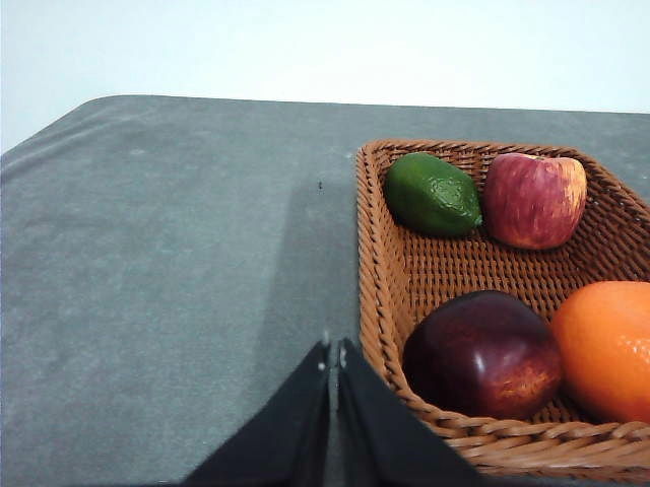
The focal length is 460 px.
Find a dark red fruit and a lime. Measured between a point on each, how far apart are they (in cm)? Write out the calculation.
Dark red fruit: at (482, 355), depth: about 19.4 cm
Lime: at (432, 194), depth: about 34.4 cm
Offset in the image plane: about 8.4 cm
Depth offset = 34.4 - 19.4 = 15.0 cm
Straight-line distance = sqrt(offset in the image plane^2 + depth offset^2) = sqrt(8.4^2 + 15.0^2) = 17.2 cm
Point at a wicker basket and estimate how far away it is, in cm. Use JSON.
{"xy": [391, 305], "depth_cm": 22.8}
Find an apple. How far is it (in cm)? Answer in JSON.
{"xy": [535, 199], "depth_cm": 32.1}
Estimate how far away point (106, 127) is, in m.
0.60
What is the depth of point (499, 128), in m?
0.64
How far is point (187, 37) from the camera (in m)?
0.66
